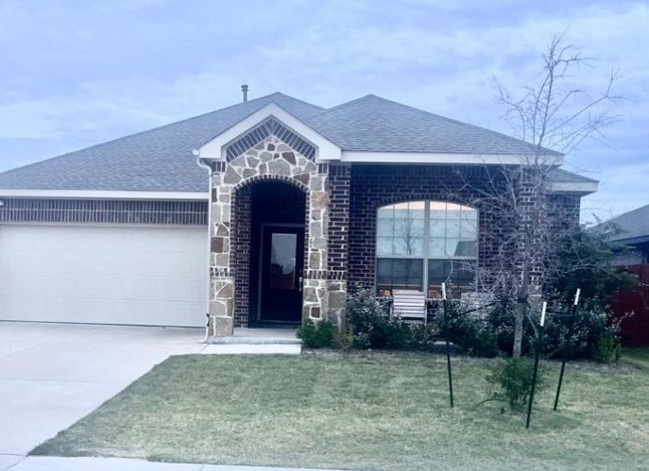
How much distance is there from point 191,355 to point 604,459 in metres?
6.46

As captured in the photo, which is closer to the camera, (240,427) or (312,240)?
(240,427)

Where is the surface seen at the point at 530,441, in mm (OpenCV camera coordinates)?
(2069, 2069, 7173)

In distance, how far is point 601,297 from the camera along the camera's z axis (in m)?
12.2

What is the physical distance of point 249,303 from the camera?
14347 millimetres

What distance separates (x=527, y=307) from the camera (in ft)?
35.5

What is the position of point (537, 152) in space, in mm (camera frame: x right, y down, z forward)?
(2907, -1134, 9656)

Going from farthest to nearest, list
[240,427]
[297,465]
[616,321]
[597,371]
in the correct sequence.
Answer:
[616,321] → [597,371] → [240,427] → [297,465]

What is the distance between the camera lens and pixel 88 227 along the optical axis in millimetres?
14890

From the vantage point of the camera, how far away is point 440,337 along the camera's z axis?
1244 centimetres

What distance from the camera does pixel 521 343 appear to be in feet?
39.1

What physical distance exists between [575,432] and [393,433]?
6.53ft

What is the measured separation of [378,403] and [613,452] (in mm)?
2649

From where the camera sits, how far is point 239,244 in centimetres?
1336

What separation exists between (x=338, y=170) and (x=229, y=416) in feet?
19.2

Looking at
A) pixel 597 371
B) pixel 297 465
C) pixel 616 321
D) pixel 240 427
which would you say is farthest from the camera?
pixel 616 321

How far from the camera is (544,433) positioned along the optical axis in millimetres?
7477

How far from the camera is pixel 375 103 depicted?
16242 millimetres

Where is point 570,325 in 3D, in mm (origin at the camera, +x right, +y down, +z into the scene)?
(4014, 1466, 11655)

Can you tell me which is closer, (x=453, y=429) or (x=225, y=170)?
(x=453, y=429)

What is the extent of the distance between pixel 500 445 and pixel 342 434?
1547mm

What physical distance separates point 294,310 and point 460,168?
15.4 feet
